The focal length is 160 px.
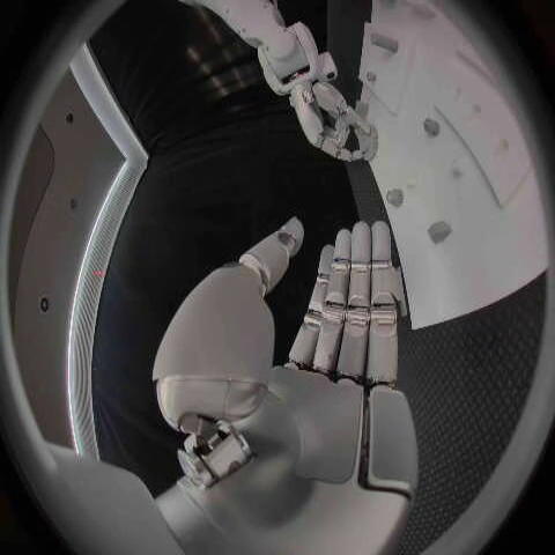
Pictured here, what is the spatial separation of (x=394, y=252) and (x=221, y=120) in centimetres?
152.8

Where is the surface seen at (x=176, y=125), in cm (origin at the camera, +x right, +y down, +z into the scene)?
(-97.0, -113.0, 99.1)

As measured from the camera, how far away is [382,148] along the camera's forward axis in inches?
8.33

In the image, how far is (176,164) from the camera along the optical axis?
102.1cm

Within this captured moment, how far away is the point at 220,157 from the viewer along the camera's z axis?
0.969 meters

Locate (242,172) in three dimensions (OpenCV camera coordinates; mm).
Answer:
(-245, -531, 892)

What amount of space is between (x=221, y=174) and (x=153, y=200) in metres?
0.599

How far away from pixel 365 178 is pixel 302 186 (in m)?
0.543

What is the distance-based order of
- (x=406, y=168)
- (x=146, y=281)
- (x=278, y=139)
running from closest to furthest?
(x=406, y=168) → (x=146, y=281) → (x=278, y=139)

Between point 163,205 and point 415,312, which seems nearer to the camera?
point 415,312

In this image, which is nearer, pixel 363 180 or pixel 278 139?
pixel 363 180

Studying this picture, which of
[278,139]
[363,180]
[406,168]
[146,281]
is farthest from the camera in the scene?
[278,139]

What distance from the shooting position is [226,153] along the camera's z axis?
977 mm

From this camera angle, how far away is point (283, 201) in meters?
0.791

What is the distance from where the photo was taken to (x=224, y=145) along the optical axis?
1.014m

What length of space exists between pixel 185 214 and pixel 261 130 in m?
0.789

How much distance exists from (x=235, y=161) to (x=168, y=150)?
91.7 cm

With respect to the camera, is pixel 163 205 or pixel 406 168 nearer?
pixel 406 168

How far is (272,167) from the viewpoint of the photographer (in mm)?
882

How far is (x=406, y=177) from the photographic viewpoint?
14.8cm

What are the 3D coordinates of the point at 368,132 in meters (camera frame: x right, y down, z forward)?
(0.168, -0.224, 0.224)

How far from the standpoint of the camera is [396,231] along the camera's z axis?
0.698ft

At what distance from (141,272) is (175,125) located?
1.138 metres
